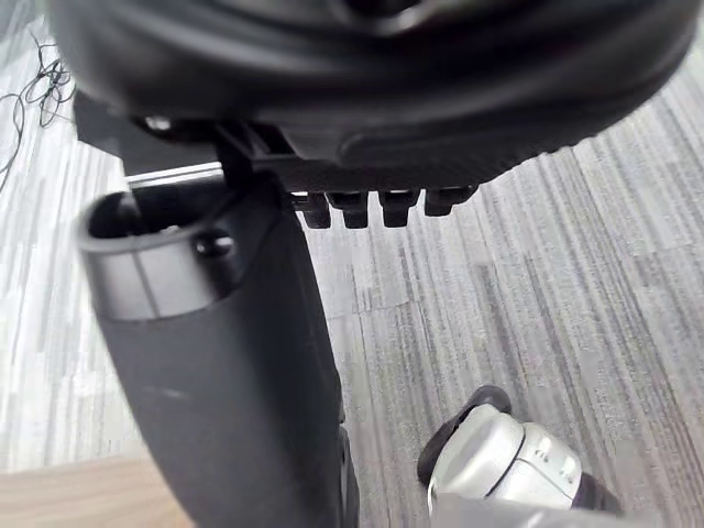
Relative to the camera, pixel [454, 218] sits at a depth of 0.61 metres.
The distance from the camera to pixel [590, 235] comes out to 0.53 metres.
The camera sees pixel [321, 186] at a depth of 0.08 metres.
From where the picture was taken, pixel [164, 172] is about 0.05 metres away.
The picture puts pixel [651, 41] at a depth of 0.04 metres.
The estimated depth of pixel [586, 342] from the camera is 0.50 metres.
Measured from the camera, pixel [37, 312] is 0.93 metres away.
